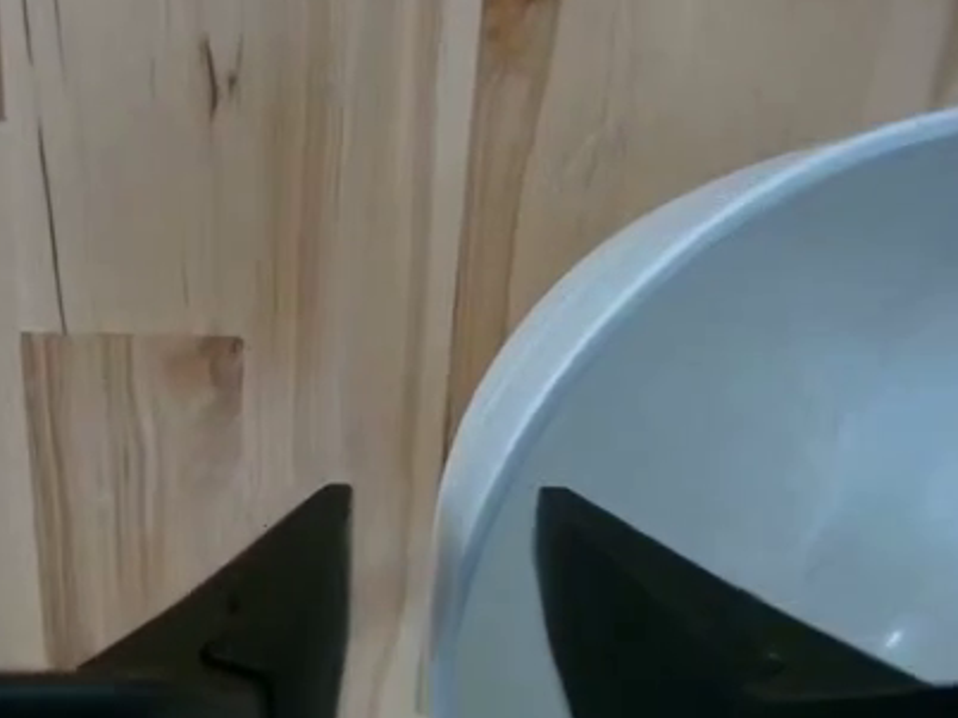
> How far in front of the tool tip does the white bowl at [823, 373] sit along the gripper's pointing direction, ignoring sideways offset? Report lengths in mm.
50 millimeters.
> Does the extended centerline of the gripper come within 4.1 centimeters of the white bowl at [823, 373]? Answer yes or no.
No.
